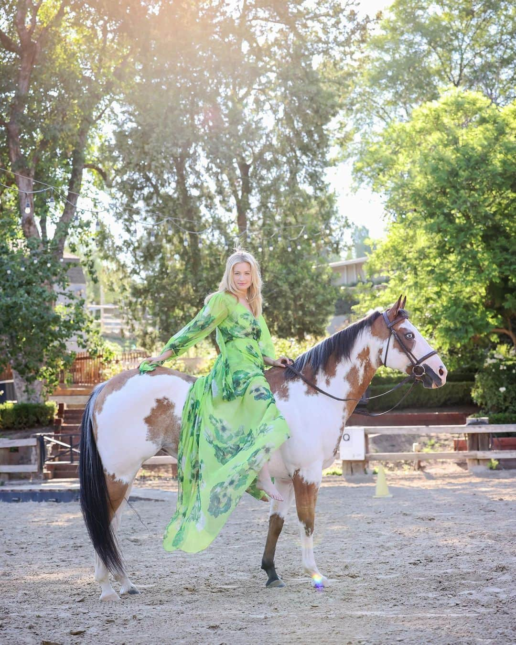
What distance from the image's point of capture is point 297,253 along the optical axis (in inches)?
771

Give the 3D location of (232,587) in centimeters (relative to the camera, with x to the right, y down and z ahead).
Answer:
(-19, 195, 503)

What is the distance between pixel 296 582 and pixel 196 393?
5.30 feet

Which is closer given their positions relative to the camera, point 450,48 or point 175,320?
point 175,320

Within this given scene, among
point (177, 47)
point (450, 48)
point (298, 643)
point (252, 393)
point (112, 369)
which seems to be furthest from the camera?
point (450, 48)

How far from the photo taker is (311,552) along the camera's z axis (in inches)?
197

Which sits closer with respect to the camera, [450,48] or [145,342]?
[145,342]

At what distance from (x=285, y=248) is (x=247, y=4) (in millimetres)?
7238

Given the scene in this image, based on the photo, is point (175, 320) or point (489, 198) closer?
point (489, 198)

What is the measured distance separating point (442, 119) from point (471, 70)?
10556 mm

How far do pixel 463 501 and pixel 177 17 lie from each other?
14909mm

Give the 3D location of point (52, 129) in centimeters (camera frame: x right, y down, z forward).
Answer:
(-534, -502, 1780)

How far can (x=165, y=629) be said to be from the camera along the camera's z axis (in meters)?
4.00

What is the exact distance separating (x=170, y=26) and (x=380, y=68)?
1246cm

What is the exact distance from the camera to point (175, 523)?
466cm

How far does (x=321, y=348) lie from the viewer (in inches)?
209

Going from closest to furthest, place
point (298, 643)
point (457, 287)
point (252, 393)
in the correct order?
point (298, 643), point (252, 393), point (457, 287)

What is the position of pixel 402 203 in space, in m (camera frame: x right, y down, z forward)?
(3.74, -3.07, 17.69)

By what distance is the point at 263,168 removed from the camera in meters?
19.5

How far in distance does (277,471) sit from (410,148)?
1557cm

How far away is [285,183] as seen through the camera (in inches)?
765

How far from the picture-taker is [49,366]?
15.7 metres

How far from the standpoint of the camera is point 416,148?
60.1ft
